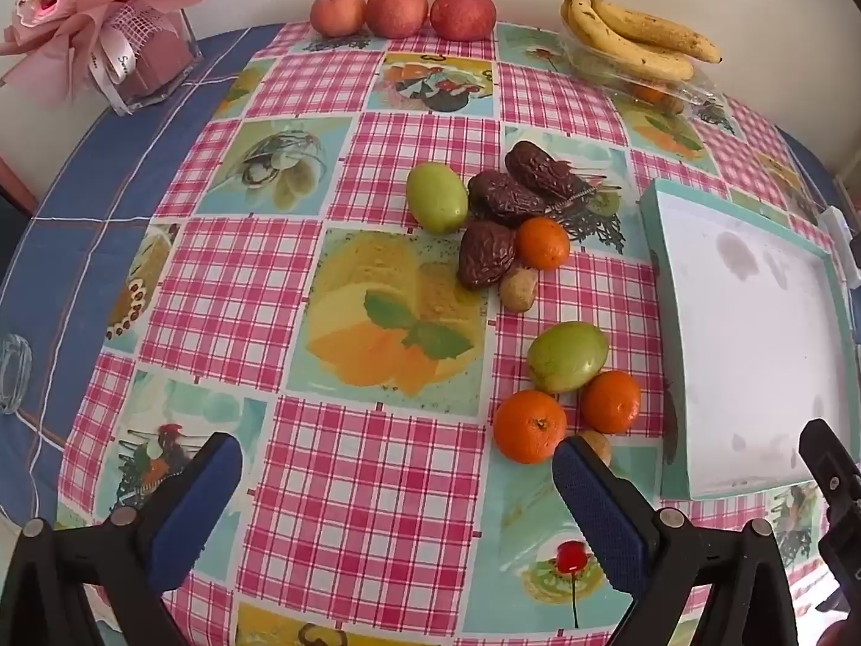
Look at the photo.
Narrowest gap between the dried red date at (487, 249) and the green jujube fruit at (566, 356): 4.3 centimetres
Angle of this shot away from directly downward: 21 deg
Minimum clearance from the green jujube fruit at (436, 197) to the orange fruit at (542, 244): 3.3 centimetres
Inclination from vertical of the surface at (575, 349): 87 deg
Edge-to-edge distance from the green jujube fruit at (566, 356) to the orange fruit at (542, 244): 4.1 centimetres
